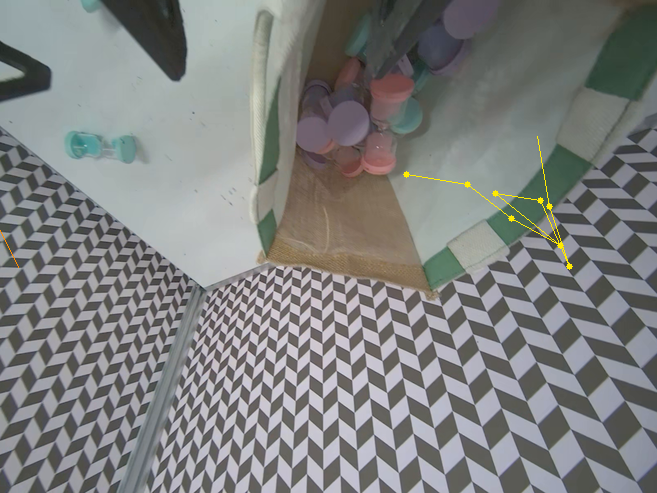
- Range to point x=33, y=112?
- around 39.8 centimetres
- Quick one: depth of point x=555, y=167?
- around 22.2 centimetres
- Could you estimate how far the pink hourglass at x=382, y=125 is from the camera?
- around 33.1 centimetres
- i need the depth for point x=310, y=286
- around 59.3 centimetres
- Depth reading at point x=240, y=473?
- around 43.3 centimetres
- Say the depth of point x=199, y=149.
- around 44.5 centimetres
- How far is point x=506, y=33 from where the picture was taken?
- around 26.4 centimetres
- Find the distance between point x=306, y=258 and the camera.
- around 28.3 centimetres
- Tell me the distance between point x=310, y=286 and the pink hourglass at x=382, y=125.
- around 35.4 centimetres
